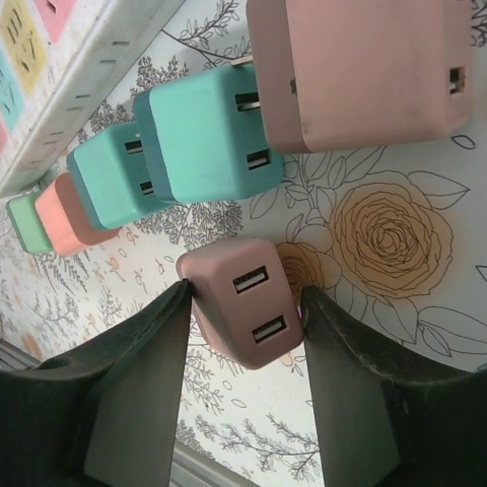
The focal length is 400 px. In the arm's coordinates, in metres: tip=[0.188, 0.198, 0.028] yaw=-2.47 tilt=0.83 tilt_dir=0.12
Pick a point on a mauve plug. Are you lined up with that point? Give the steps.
Mauve plug: pixel (251, 309)
Spot straight below the gripper: (245, 293)
Gap right in the picture ≈ 0.014 m
Gap up in the picture ≈ 0.006 m (measured in the arm's xy plane; from this camera angle, the point appears below the landing spot)
Picture right, in the arm's axes = (cos(yaw), sin(yaw)) = (cos(-2.47), sin(-2.47)) = (-0.783, -0.622)
Picture up, in the arm's axes = (-sin(yaw), cos(yaw)) = (0.622, -0.783)
Move = gap right × picture right + gap up × picture up = 0.014 × (-0.783, -0.622) + 0.006 × (0.622, -0.783) = (-0.007, -0.013) m
New position = tip + move = (0.188, 0.198) + (-0.007, -0.013) = (0.181, 0.185) m
Length of the move = √((-0.007)² + (-0.013)²) = 0.015 m
Lined up (within 0.02 m)? 0.015 < 0.02, so yes
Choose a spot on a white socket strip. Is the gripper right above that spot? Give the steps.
White socket strip: pixel (77, 91)
Spot straight below the gripper: (245, 293)
Gap right in the picture ≈ -0.091 m
Gap up in the picture ≈ 0.065 m
Picture right, in the arm's axes = (cos(yaw), sin(yaw)) = (cos(-2.47), sin(-2.47)) = (-0.783, -0.622)
Picture up, in the arm's axes = (-sin(yaw), cos(yaw)) = (0.622, -0.783)
Move = gap right × picture right + gap up × picture up = -0.091 × (-0.783, -0.622) + 0.065 × (0.622, -0.783) = (0.112, 0.006) m
New position = tip + move = (0.188, 0.198) + (0.112, 0.006) = (0.300, 0.204) m
Length of the move = √(0.112² + 0.006²) = 0.112 m
Lined up (within 0.02 m)? 0.112 ≥ 0.02, so no
